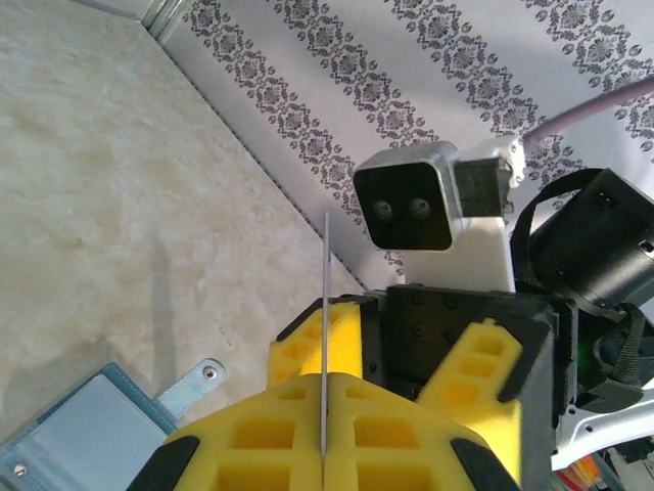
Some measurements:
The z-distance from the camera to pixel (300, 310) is 50.1 cm.
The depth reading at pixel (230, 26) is 69.7 cm.
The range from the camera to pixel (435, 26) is 60.3 cm.
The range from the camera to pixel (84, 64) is 47.4 cm.
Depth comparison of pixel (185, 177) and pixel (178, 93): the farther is pixel (178, 93).
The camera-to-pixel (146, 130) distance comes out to 48.7 cm.
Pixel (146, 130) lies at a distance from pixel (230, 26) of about 32.8 cm.
